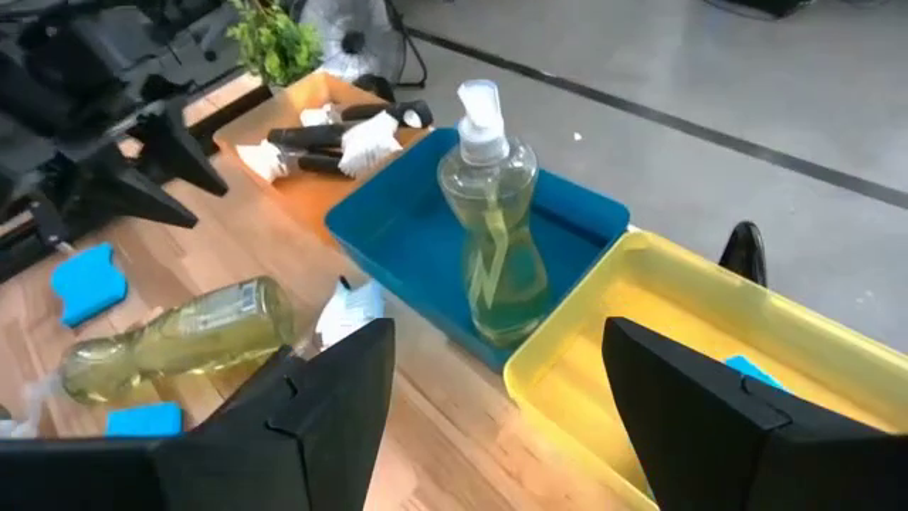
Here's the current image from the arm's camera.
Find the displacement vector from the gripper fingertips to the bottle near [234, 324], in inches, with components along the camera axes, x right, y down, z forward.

(-8.5, 1.7, 11.8)

